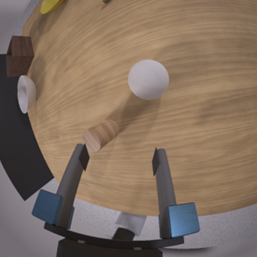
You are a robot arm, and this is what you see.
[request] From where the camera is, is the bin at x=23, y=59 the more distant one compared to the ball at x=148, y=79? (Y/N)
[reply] Y
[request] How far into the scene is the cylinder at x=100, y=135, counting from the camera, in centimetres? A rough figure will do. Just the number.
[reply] 13
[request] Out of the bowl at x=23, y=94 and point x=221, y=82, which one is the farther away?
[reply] bowl at x=23, y=94
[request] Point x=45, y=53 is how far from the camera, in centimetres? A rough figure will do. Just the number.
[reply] 19
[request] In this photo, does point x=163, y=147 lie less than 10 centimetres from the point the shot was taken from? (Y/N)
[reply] N
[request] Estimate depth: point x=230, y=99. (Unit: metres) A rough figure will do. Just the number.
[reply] 0.10
